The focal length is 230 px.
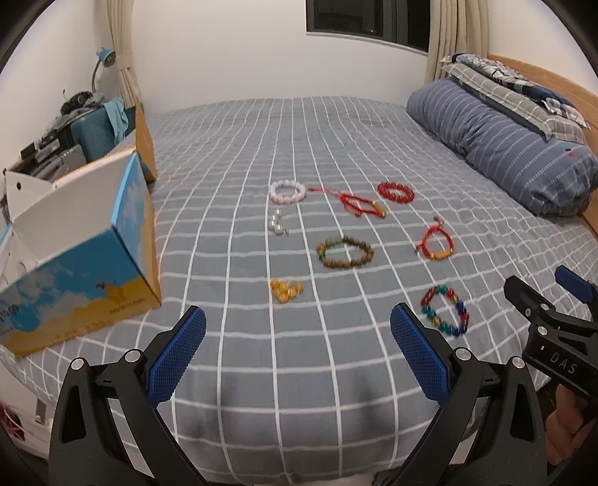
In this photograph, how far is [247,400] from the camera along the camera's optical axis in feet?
0.502

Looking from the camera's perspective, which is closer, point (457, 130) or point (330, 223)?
point (330, 223)

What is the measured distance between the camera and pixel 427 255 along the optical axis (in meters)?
0.271

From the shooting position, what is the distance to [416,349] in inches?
3.10

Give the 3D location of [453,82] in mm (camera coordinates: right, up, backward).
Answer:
(681, 709, -634)

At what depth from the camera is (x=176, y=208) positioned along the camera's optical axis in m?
0.356

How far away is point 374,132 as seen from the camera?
0.763 meters

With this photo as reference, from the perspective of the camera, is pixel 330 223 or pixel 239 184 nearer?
pixel 330 223

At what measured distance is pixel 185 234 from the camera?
301 millimetres

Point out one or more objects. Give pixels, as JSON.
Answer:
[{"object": "pink bead bracelet", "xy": [288, 192]}, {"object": "open blue-and-yellow box", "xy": [80, 262]}]

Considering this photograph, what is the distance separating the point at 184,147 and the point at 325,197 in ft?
1.916

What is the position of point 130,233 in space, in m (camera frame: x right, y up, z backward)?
(-0.167, 0.012, -0.185)

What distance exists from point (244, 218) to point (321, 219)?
113mm

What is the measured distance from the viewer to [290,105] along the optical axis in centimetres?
94.6

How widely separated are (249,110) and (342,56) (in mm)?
584

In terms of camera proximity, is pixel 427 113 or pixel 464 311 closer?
pixel 464 311

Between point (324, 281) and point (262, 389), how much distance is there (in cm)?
13.2

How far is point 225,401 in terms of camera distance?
0.151 m
